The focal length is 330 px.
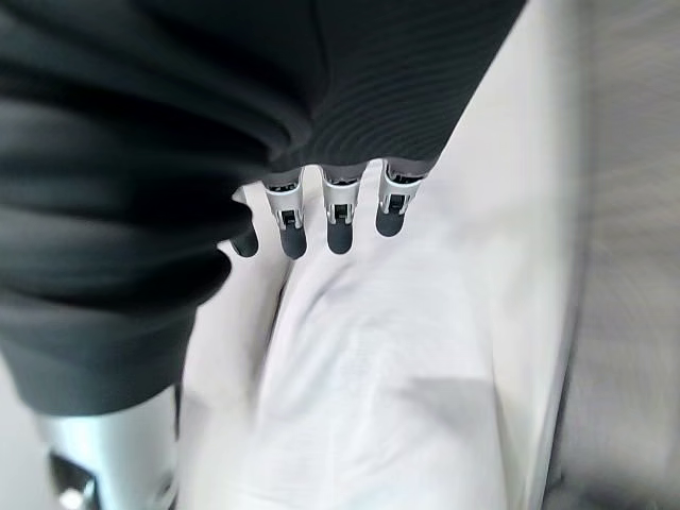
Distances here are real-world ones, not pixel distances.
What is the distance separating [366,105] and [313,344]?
1.055 ft

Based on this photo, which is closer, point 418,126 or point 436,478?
point 418,126

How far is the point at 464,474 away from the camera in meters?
0.266

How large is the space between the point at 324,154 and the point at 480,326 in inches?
10.34

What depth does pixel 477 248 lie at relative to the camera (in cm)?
31.9

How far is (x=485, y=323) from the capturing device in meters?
0.297

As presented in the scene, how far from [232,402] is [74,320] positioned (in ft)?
1.359

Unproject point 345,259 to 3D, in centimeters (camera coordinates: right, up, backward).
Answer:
(2.6, 1.4, -40.0)

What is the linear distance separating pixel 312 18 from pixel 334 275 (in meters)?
0.356

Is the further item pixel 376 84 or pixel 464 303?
pixel 464 303

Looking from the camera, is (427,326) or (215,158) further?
(427,326)

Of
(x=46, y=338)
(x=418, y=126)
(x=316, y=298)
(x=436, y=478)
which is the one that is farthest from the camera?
(x=316, y=298)

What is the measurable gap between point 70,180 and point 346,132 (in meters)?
0.056

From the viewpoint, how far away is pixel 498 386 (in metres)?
0.282

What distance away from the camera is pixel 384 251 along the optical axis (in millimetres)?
370

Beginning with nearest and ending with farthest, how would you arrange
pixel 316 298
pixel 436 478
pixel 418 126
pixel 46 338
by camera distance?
pixel 46 338 → pixel 418 126 → pixel 436 478 → pixel 316 298

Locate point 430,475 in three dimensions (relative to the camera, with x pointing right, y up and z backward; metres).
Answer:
(0.085, -0.163, -0.269)

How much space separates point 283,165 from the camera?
88mm

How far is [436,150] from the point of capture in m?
0.100

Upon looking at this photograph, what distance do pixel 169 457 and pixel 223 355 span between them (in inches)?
14.34

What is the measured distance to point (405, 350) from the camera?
1.028 ft

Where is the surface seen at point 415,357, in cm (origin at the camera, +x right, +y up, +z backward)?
(8.4, -7.9, -30.7)

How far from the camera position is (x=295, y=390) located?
35.7cm
